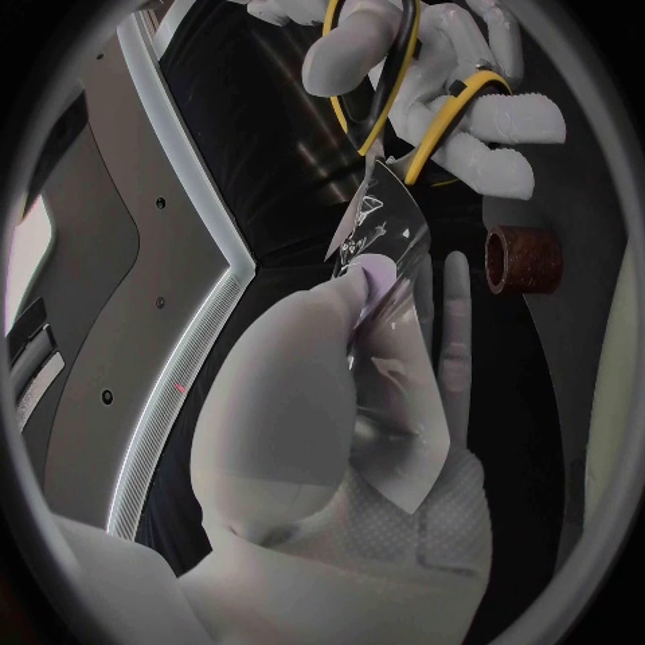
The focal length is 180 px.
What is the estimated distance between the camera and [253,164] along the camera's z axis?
841 millimetres

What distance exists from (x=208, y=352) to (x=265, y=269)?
2.178ft

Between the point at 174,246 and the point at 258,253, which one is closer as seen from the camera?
the point at 174,246

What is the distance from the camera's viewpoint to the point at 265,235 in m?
1.175

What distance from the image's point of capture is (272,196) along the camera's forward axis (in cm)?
96.8

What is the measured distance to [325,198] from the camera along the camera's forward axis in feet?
3.050

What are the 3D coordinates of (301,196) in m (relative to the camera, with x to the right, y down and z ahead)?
(-0.128, -0.569, 0.948)

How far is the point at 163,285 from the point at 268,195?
30.60 inches

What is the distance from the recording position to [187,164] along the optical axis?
0.776m

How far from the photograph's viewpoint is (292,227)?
1.101 m

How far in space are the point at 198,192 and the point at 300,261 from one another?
77.5cm

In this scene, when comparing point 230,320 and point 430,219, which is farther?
point 230,320

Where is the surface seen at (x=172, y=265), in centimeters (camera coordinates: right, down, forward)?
(-92.7, -27.5, 87.2)

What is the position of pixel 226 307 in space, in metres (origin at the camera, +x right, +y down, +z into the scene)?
(-0.715, -0.084, 1.228)

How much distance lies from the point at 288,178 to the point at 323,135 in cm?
27.6

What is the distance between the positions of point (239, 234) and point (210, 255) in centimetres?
24.4

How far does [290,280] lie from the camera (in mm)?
1133

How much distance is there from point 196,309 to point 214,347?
9.46 inches

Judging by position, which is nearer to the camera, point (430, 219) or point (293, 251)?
point (430, 219)

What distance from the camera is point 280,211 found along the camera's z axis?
40.62 inches

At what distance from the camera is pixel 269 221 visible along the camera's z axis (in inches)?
42.87
